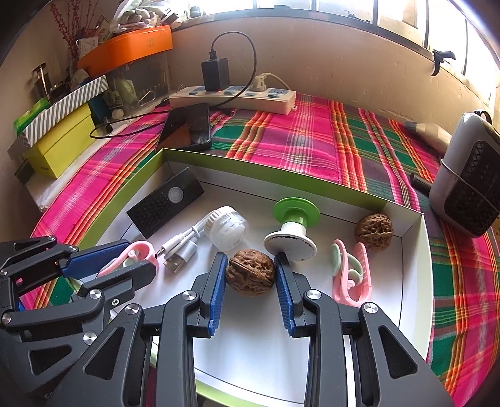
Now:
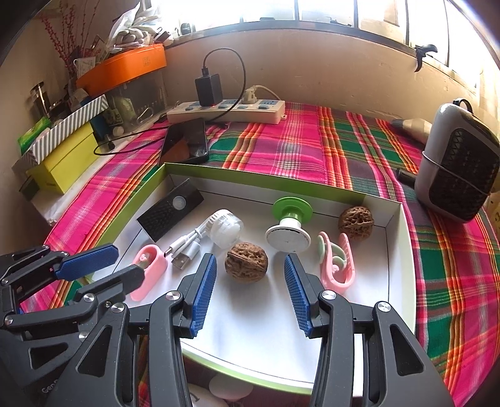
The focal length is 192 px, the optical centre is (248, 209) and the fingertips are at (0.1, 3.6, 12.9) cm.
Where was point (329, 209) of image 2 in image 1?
[346, 213]
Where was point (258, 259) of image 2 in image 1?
[266, 271]
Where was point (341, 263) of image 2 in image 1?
[357, 278]
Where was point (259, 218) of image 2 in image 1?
[266, 217]
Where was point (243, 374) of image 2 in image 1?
[236, 398]
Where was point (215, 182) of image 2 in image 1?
[217, 172]
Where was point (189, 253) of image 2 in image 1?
[185, 254]
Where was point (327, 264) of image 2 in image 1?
[343, 278]
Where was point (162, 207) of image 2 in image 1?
[156, 199]
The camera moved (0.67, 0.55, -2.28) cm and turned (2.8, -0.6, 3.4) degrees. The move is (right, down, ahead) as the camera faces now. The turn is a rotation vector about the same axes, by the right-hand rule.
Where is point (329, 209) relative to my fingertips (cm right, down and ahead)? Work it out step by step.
Match in image 1: (346, 213)
Lens distortion: too large to triangulate
Depth ≈ 16.1 cm
Right of the camera ≈ 7.2 cm
Down from the camera ≈ 0.0 cm
Offset = (right, down, depth) - fingertips = (7.2, 0.0, 16.1) - (0.1, 3.6, 12.9) = (7.1, -3.6, 3.2) cm
Between the fingers? no
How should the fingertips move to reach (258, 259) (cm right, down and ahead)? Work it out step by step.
Match in image 1: (266, 271)
Lens distortion: small
Without the rotation = (266, 271) rotated by (-2.8, 0.6, -3.4) degrees = (272, 280)
Disparity in y = 280 - 259 = 21 px
Pixels from centre = 280 - 209 = 71 px
Depth = (focal length × move down - pixels from centre × move ahead) / disparity = (192 × 0.55 - 71 × (-2.28)) / 21 = (105.6 - (-161.88)) / 21 = 267.48 / 21 = 12.7 cm
Right of the camera = (x - centre x) × depth / focal length = (258 - 248) × 12.7 / 192 = 0.7 cm
Down from the camera = (y - centre y) × depth / focal length = (259 - 209) × 12.7 / 192 = 3.3 cm
Offset = (right, down, depth) - fingertips = (0.7, 3.3, 12.7) - (0.1, 3.6, 12.9) = (0.6, -0.3, -0.2) cm
Between the fingers? yes
